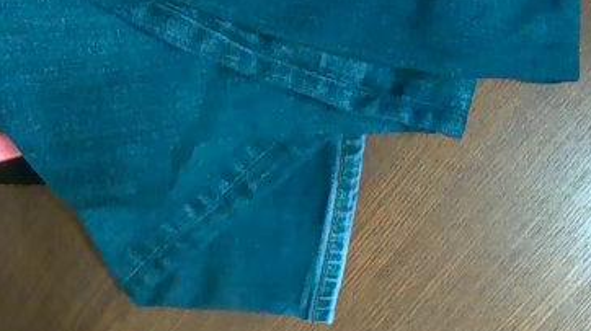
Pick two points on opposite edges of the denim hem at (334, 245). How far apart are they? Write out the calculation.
True size ≈ 10.3 cm
Edge pixels: (319, 322), (356, 137)
Size in the image = sqrt((356 - 319)^2 + (322 - 137)^2) = 189 px
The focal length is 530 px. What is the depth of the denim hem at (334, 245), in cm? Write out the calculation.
Distance = focal length * true size / size in the image = 530 * 10.3 / 189 = 28.9 cm
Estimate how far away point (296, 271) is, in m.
0.292
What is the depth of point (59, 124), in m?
0.212
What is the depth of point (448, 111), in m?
0.257
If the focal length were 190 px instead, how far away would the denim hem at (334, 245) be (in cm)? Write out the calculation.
Distance = focal length * true size / size in the image = 190 * 10.3 / 189 = 10.4 cm
